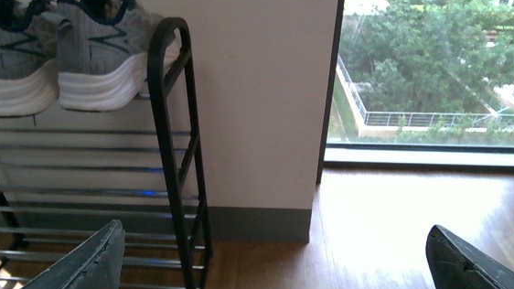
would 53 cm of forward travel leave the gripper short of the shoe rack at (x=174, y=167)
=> no
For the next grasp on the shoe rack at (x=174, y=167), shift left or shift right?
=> left
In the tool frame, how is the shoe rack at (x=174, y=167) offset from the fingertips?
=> left: 9.9 cm, down: 17.6 cm and forward: 31.0 cm
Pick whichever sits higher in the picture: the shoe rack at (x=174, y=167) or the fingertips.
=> the shoe rack at (x=174, y=167)
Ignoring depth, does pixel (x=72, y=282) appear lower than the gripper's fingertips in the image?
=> yes
